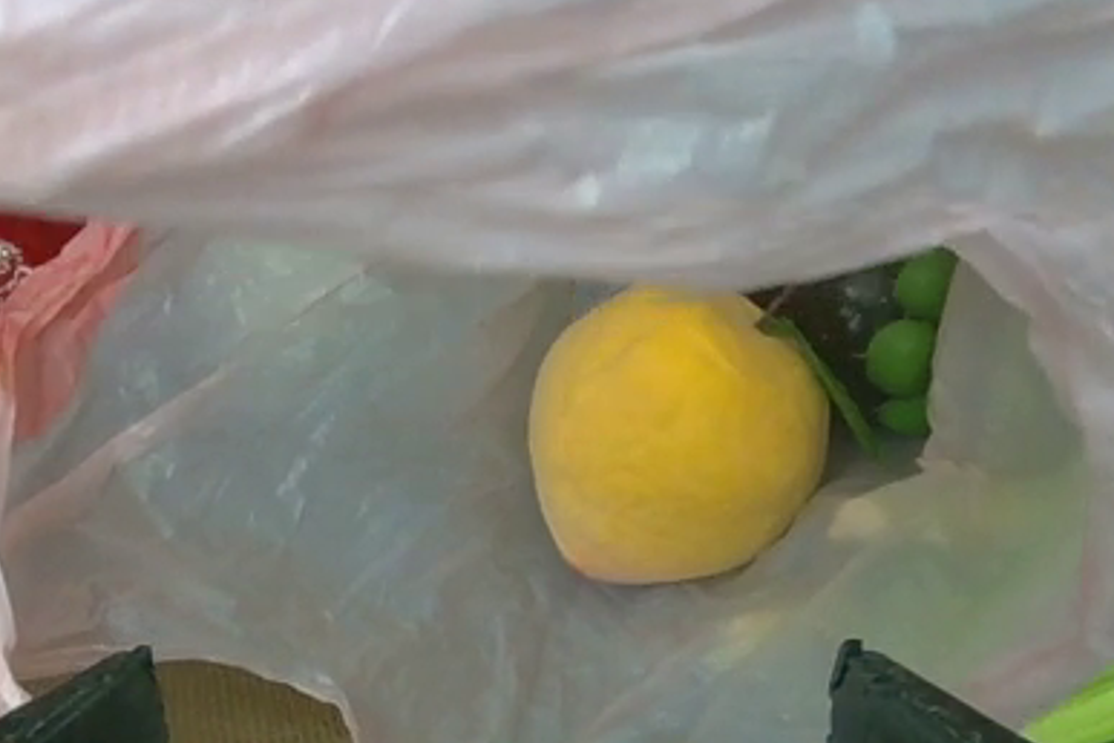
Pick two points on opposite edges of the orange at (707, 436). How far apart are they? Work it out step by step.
Real size ≈ 7.5 cm
Opposite edges: (528, 436), (827, 436)
Apparent size = 827 - 528 = 299 px
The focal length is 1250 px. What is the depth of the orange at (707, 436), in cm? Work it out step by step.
Distance from the camera = focal length * real size / apparent size = 1250 * 7.5 / 299 = 31.4 cm
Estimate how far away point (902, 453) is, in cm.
33.0
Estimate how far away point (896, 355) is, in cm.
31.8
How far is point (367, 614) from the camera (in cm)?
31.0
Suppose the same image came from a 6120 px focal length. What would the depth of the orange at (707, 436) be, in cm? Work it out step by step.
Distance from the camera = focal length * real size / apparent size = 6120 * 7.5 / 299 = 153.5 cm
